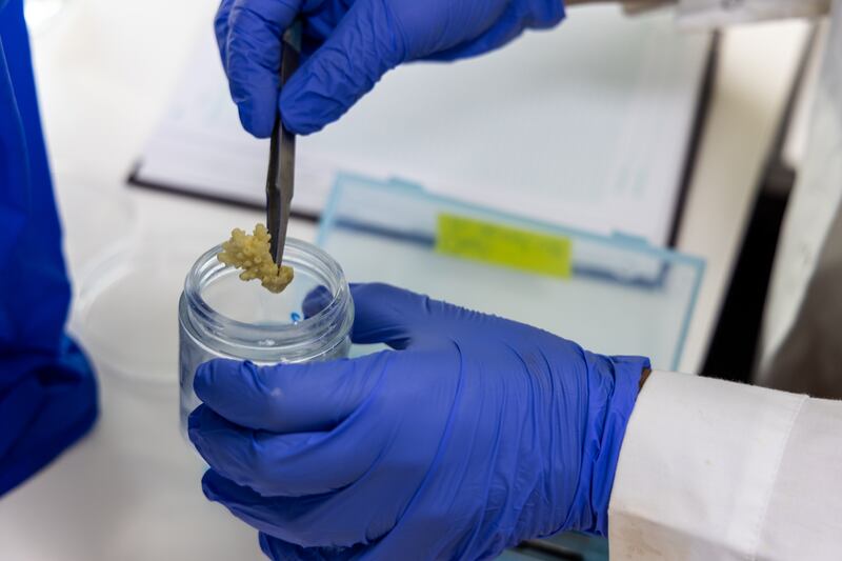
How far apart are the white paper sheet at pixel (482, 129) and the lab coat cuff at pixel (697, 468) in real space, point to point?
A. 1991mm
B. 550mm
C. 289mm
D. 1047mm
Answer: C
How much jaw opening does the metal tweezers at pixel (281, 155) require? A rough figure will do.
Answer: 9mm
What's farther from the viewpoint: the metal tweezers at pixel (281, 155) or the white paper sheet at pixel (482, 129)?
A. the metal tweezers
B. the white paper sheet
Answer: B
Now determine: the lab coat cuff at pixel (697, 468) or the plastic document tray at pixel (515, 267), which is farther from the camera?
A. the plastic document tray
B. the lab coat cuff
Answer: A
How long does the white paper sheet at pixel (482, 129) measure from end to end?
A. 599mm
B. 292mm
Answer: B
In the actual world, the metal tweezers at pixel (281, 155) is how far from the plastic document tray at pixel (515, 267)?
A. 534mm
B. 302mm
C. 170mm
Answer: C
